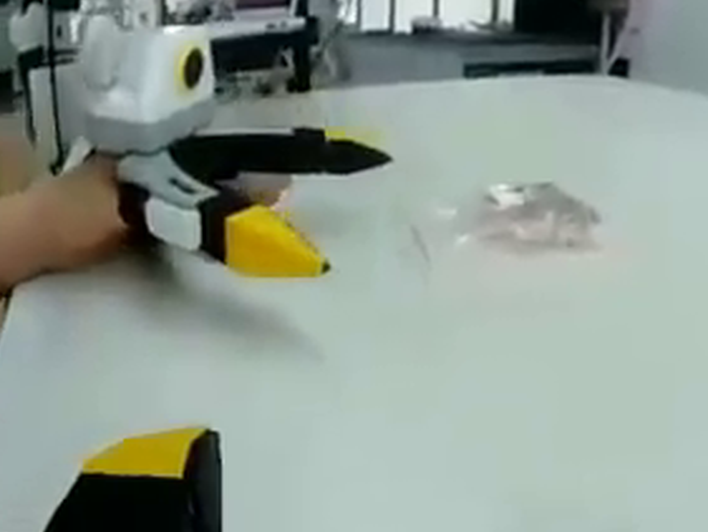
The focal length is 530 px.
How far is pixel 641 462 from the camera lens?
161 millimetres

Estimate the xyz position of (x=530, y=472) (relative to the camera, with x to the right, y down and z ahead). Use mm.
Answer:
(57, 73, 168)

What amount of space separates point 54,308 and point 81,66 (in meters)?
0.138

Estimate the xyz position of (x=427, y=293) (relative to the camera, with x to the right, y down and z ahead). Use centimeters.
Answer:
(3.9, 1.5, 28.5)

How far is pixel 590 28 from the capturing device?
310.7 cm

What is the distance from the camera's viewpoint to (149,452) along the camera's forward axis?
3.98 inches

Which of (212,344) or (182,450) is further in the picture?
(212,344)

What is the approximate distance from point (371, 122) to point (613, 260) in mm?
459

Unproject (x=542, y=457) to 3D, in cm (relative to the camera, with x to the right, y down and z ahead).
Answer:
(6.4, 7.0, 17.3)

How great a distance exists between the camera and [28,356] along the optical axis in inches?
9.50

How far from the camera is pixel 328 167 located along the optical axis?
0.341 metres

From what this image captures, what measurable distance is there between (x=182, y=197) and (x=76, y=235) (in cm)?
10.0

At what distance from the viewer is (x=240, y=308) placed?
11.13 inches

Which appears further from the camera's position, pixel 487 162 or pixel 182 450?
pixel 487 162

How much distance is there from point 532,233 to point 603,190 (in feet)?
0.467

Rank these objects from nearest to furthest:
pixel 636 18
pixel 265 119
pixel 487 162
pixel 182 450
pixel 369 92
pixel 182 450 → pixel 487 162 → pixel 265 119 → pixel 369 92 → pixel 636 18

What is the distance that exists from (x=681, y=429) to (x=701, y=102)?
101.2 centimetres

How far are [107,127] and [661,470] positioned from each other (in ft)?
1.018

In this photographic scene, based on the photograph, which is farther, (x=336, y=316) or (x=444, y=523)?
(x=336, y=316)

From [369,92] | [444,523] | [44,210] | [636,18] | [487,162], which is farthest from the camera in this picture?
[636,18]

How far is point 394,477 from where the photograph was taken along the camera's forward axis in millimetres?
174

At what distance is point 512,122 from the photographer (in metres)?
0.682

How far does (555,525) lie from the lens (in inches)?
5.72
